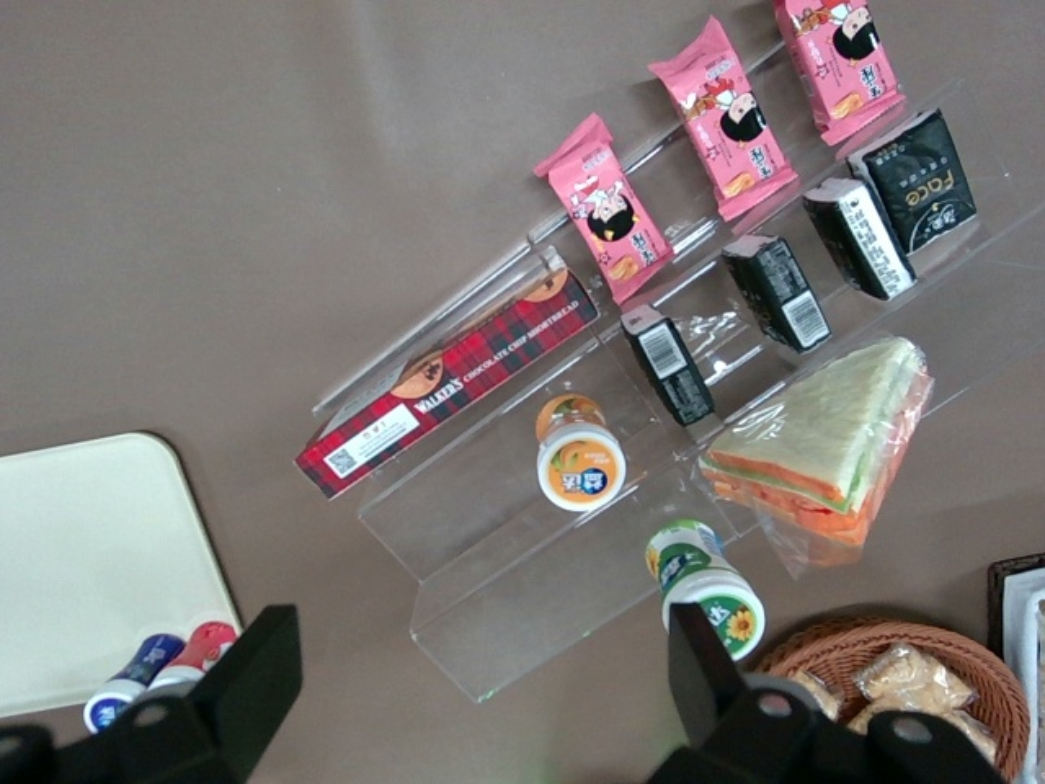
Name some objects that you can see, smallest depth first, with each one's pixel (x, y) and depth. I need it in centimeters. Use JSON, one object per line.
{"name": "plastic wrapped snack", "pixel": [817, 461], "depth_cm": 31.6}
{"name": "white bottle orange label", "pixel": [582, 466], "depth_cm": 38.9}
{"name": "pink snack package", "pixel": [707, 82], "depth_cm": 42.1}
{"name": "pink snack package", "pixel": [849, 80], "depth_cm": 42.2}
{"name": "pink snack package", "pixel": [585, 172], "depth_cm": 43.8}
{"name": "clear acrylic display stand", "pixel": [508, 580], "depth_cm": 44.1}
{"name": "red plaid box", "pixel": [363, 435], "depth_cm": 44.7}
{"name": "brown wicker basket", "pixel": [835, 650], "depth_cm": 56.7}
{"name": "plastic wrapped snack", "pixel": [903, 670], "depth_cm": 59.1}
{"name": "plastic wrapped snack", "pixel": [828, 699], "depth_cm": 59.2}
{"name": "white tray", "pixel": [105, 547], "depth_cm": 59.3}

